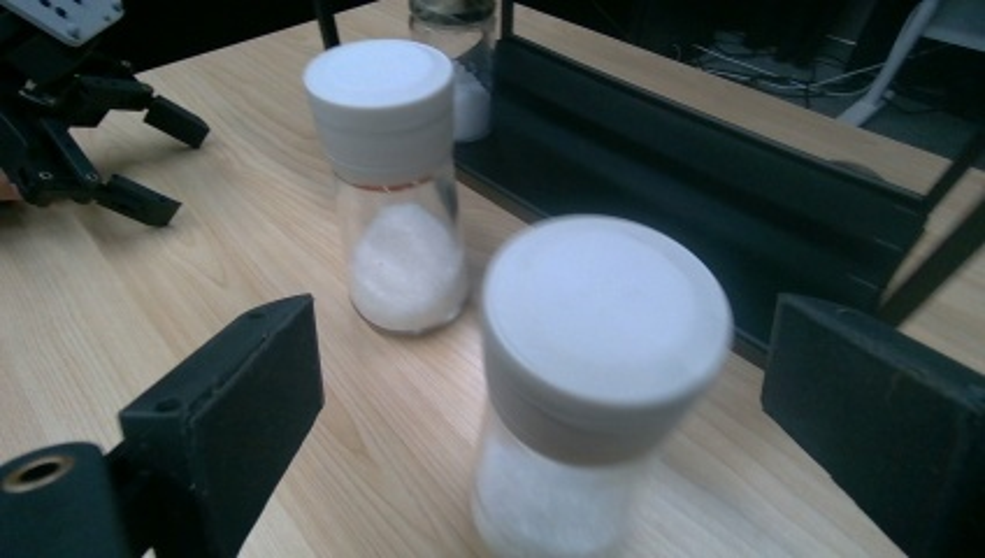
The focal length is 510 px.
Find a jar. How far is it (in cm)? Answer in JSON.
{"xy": [377, 82], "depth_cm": 19.7}
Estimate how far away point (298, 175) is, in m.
0.352
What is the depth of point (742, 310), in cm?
27.0
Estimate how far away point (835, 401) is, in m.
0.078
